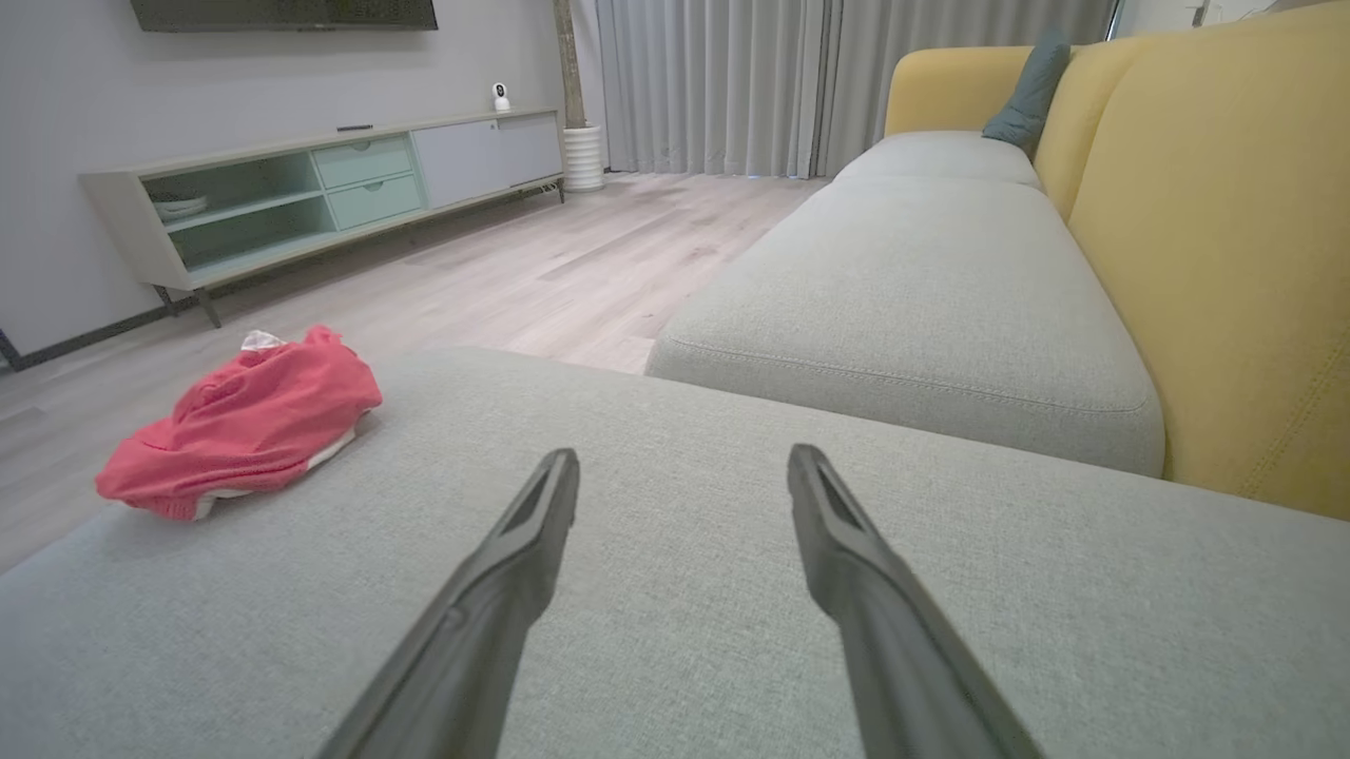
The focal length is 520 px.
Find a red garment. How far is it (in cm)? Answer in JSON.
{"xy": [274, 407], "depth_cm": 36.5}
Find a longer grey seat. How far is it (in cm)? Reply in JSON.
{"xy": [1141, 594], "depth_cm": 24.9}
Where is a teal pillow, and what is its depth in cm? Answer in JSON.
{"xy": [1015, 128], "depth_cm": 181.7}
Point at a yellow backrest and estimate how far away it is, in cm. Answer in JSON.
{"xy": [1211, 203], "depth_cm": 52.5}
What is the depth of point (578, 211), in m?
2.877
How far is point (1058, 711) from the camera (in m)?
0.203
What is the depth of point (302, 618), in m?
0.273
